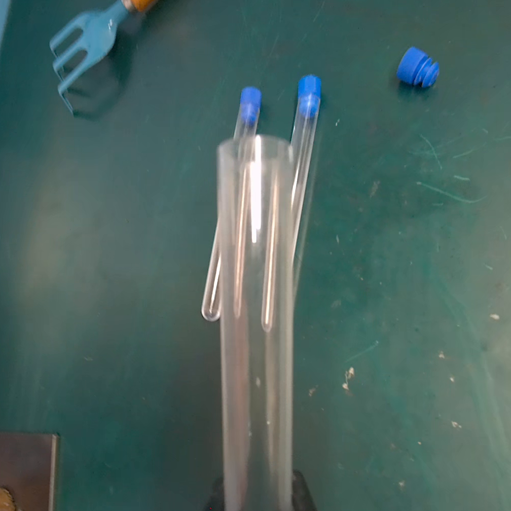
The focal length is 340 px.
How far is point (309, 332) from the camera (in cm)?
21.1
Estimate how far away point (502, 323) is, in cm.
17.0
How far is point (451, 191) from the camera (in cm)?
18.9
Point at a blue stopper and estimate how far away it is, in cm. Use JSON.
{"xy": [417, 71], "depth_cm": 19.9}
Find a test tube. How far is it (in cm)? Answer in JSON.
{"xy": [211, 303], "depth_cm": 24.4}
